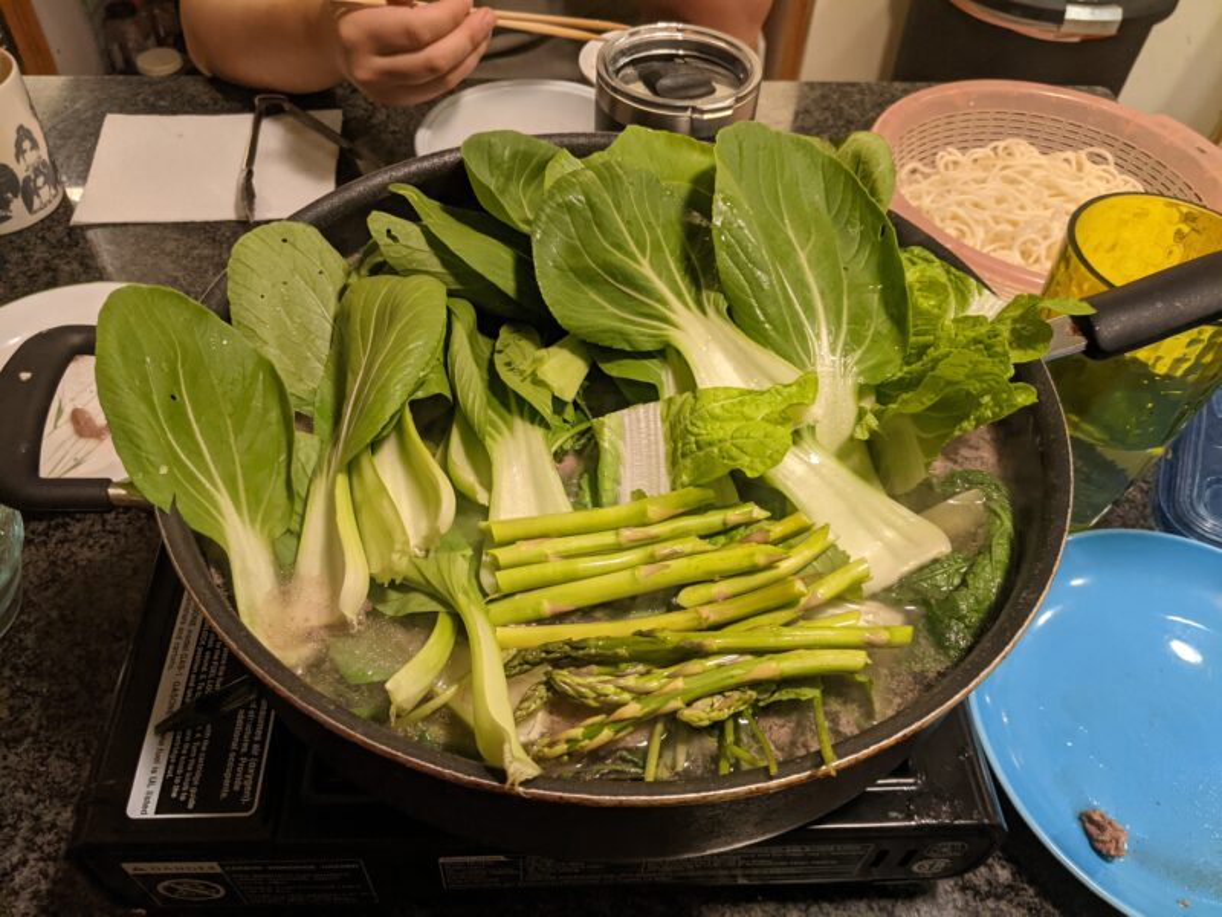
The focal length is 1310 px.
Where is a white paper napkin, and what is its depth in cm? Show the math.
Position in the image: (203, 168)
Edges: (87, 181), (338, 153)
Apparent size = √((338 − 87)² + (181 − 153)²) = 253 px
Actual size ≈ 13.7 cm
Distance from the camera = focal length × actual size / apparent size = 1310 × 13.7 / 253 = 70.9 cm
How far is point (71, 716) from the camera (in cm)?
51.7
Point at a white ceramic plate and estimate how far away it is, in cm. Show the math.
Position in the image: (507, 112)
Edges: (417, 129), (593, 98)
Apparent size = √((593 − 417)² + (129 − 98)²) = 179 px
Actual size ≈ 10.1 cm
Distance from the camera = focal length × actual size / apparent size = 1310 × 10.1 / 179 = 73.9 cm
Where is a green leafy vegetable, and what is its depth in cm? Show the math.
Position in the image: (675, 303)
Edges: (556, 184), (923, 560)
Apparent size = √((923 − 556)² + (560 − 184)²) = 525 px
Actual size ≈ 19.7 cm
Distance from the camera = focal length × actual size / apparent size = 1310 × 19.7 / 525 = 49.2 cm
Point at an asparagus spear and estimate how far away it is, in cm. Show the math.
Position in the image: (732, 644)
Edges: (546, 647), (909, 635)
Apparent size = √((909 − 546)² + (647 − 635)²) = 363 px
Actual size ≈ 12.2 cm
Distance from the camera = focal length × actual size / apparent size = 1310 × 12.2 / 363 = 44.0 cm
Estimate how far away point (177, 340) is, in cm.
45.6
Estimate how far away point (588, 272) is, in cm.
49.3
